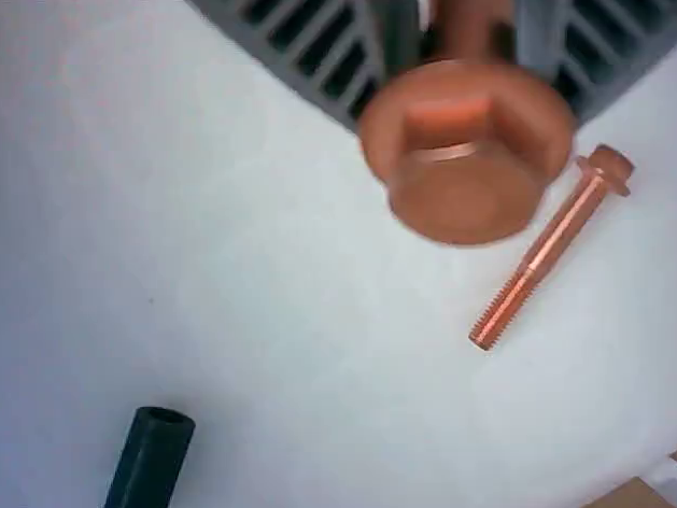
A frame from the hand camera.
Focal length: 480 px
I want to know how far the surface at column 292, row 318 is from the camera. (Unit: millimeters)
298 mm

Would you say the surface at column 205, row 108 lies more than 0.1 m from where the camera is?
Yes

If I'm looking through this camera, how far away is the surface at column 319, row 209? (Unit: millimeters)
292 mm

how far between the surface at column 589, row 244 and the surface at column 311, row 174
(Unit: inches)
6.3 in

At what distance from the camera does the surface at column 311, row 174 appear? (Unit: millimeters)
292 mm

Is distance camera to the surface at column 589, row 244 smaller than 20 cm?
No

